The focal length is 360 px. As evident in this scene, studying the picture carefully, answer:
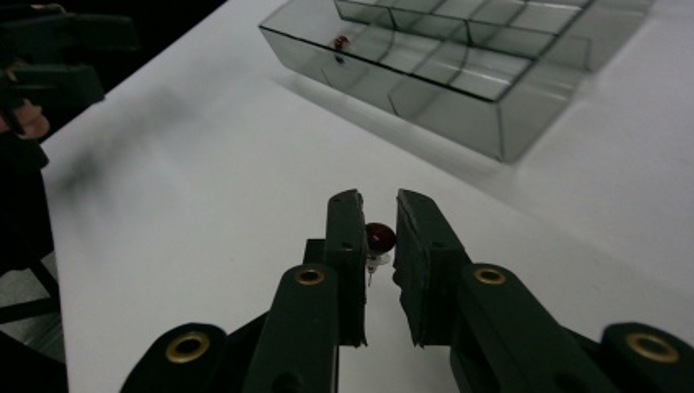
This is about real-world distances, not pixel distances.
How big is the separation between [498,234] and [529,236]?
0.036ft

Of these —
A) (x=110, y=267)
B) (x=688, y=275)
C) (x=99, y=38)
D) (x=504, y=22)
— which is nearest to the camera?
(x=688, y=275)

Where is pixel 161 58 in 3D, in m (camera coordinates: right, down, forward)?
(-0.213, -0.161, 0.408)

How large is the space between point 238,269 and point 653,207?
177 millimetres

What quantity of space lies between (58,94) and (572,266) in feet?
0.904

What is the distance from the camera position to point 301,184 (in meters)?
0.199

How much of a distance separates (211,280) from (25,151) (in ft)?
0.731

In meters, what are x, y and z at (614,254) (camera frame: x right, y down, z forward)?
(0.092, 0.019, 0.120)

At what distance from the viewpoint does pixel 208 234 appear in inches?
8.10

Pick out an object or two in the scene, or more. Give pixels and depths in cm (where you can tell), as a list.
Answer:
- thin pin [377,238]
- box [493,115]: 12.3 cm

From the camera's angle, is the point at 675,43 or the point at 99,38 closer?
the point at 675,43

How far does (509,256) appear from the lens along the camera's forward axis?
0.437 feet

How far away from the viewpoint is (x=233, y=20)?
1.263ft

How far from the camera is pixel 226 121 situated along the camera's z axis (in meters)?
0.270

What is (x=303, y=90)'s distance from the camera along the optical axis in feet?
0.827

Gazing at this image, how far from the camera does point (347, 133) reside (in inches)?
8.21

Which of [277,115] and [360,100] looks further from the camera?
[277,115]

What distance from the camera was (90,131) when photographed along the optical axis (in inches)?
14.37
